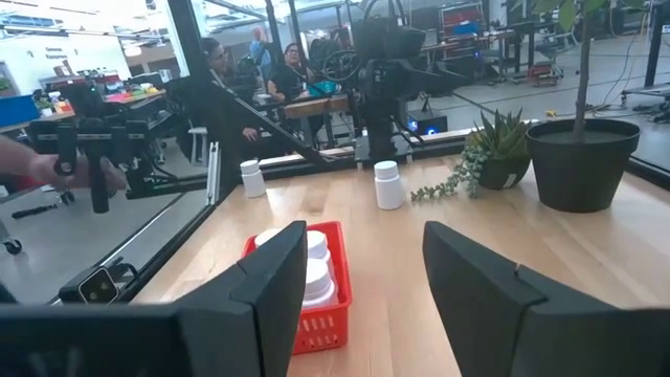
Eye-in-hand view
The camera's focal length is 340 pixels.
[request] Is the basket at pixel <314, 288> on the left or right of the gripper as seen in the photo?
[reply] left
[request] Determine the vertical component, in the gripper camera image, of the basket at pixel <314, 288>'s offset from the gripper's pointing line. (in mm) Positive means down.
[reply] +121
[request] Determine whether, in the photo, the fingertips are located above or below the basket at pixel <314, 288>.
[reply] above
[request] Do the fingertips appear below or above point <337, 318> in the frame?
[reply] above
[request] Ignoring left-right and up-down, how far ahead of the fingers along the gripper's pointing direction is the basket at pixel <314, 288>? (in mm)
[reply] 140
